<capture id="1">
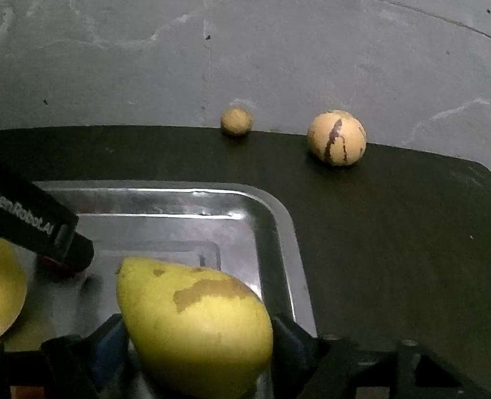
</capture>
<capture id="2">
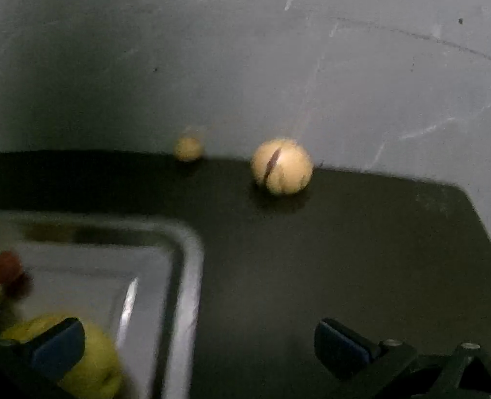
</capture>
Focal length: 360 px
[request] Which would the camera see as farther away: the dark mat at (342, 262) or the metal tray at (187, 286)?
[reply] dark mat
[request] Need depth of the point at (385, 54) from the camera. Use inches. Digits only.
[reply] 10.1
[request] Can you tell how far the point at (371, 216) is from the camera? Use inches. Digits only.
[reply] 11.8
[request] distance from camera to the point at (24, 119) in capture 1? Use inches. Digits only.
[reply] 12.3
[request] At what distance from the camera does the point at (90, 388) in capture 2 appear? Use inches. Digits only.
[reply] 5.4
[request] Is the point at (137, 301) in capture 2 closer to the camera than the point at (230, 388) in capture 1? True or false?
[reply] False
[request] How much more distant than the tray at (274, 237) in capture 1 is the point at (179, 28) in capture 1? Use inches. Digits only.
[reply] 2.6
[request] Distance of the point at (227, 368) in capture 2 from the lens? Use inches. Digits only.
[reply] 7.6
